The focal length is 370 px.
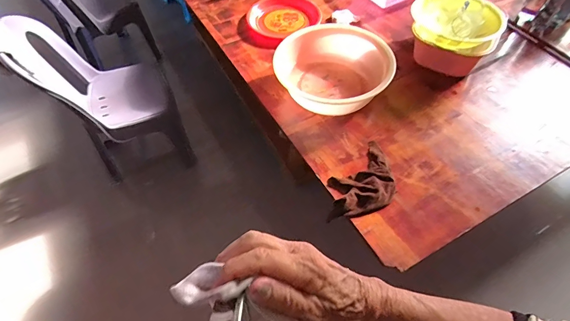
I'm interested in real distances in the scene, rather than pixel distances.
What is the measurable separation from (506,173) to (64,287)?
1422mm

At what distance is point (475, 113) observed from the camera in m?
1.01

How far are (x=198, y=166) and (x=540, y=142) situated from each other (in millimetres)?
1369

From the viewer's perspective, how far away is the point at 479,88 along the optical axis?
1088 mm

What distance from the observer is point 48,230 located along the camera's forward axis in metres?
1.40

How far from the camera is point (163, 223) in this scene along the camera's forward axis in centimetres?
169.1

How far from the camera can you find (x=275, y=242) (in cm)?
29.2

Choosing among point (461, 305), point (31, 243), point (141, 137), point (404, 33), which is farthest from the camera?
point (141, 137)

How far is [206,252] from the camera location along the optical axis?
5.603ft

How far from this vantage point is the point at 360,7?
4.432 feet

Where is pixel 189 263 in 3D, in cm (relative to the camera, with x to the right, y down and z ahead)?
(-43.3, 46.5, 166.7)

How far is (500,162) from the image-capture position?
2.984ft

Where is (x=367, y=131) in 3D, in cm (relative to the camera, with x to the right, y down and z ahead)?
(22.2, -7.8, 98.8)

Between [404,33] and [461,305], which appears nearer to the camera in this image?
[461,305]

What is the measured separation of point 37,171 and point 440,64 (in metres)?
1.54

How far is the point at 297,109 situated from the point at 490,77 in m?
0.60

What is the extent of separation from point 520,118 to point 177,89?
1733 millimetres

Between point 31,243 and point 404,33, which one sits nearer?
point 404,33

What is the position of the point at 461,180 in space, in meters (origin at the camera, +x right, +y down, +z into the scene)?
(0.417, 0.047, 0.868)

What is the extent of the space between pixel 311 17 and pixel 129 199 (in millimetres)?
1085

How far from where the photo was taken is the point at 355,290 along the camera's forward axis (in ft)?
0.96

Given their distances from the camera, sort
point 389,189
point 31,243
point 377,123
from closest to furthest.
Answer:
point 389,189
point 377,123
point 31,243

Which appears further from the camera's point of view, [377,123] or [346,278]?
[377,123]
